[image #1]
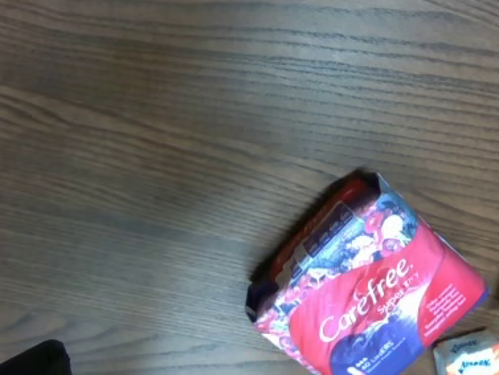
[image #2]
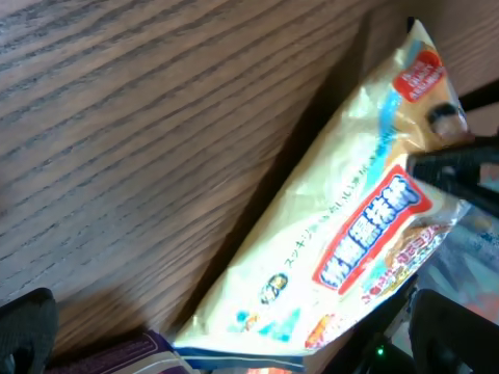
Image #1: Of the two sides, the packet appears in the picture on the right.
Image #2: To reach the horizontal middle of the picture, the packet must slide left.
